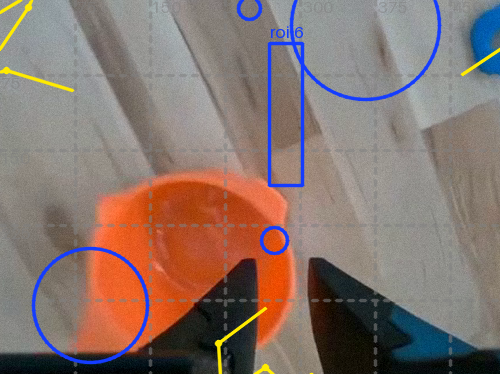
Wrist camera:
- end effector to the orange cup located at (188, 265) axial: 8.3 cm
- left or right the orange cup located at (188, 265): left
